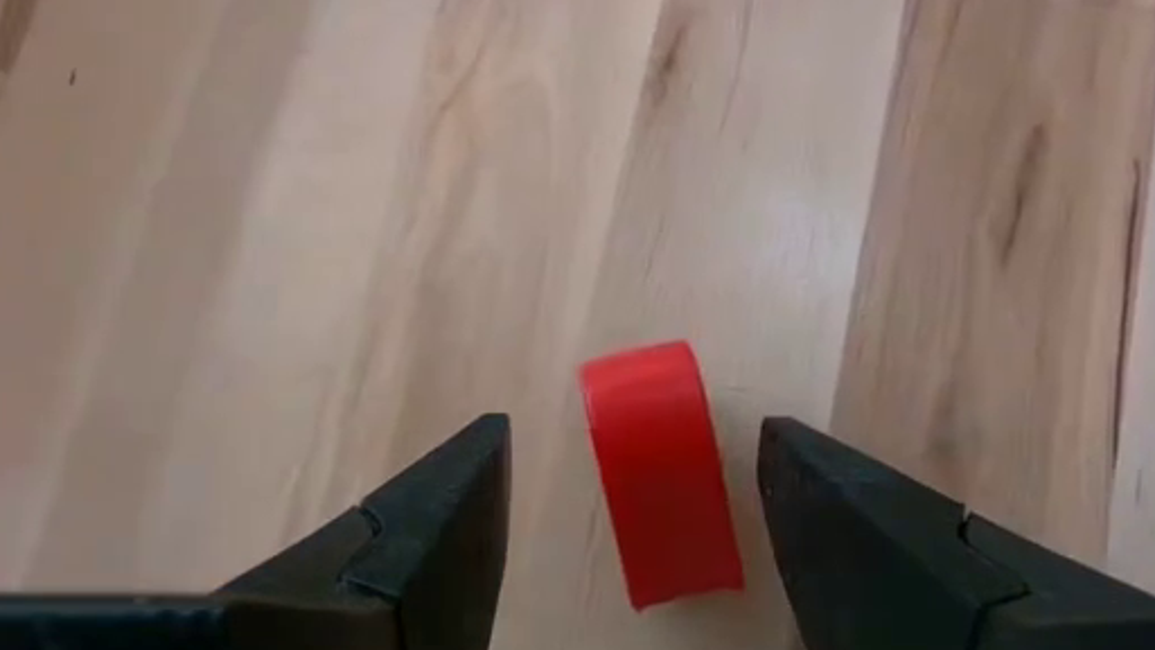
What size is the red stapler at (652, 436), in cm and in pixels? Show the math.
True span ~ 3.7 cm
Edges: (634, 348), (686, 597)
Span in pixels = sqrt((686 - 634)**2 + (597 - 348)**2) = 254 px
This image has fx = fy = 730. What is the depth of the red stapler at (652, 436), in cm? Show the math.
Distance from the camera = focal length * true span / span in pixels = 730 * 3.7 / 254 = 10.6 cm
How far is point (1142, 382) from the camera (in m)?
0.116
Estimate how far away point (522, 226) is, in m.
0.134
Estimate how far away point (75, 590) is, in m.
0.134
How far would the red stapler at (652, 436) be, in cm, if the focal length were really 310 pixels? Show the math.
Distance from the camera = focal length * true span / span in pixels = 310 * 3.7 / 254 = 4.5 cm
